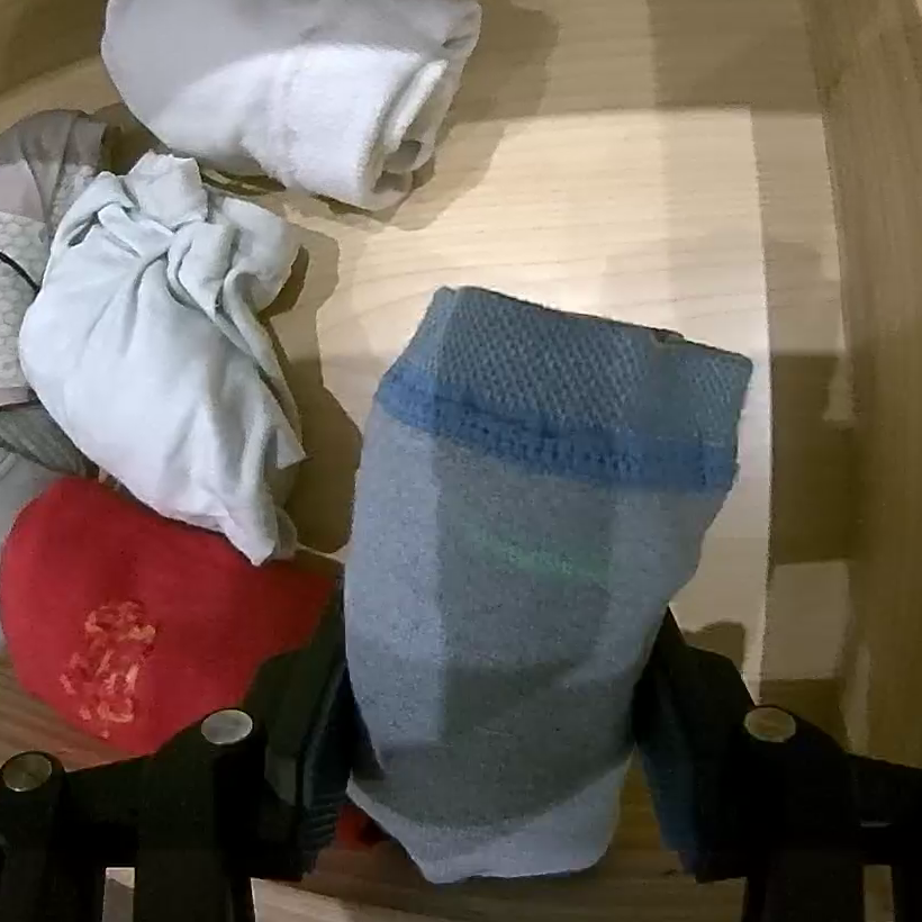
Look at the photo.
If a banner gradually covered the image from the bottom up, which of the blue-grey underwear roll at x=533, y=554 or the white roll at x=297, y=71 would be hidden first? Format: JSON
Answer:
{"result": "the blue-grey underwear roll"}
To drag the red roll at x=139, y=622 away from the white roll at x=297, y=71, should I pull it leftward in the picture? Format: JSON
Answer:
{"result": "yes"}
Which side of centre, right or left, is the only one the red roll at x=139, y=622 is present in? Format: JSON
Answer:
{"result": "left"}
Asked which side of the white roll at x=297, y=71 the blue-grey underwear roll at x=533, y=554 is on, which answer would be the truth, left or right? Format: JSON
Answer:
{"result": "right"}
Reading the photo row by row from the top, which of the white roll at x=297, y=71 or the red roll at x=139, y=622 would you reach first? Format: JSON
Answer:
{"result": "the white roll"}
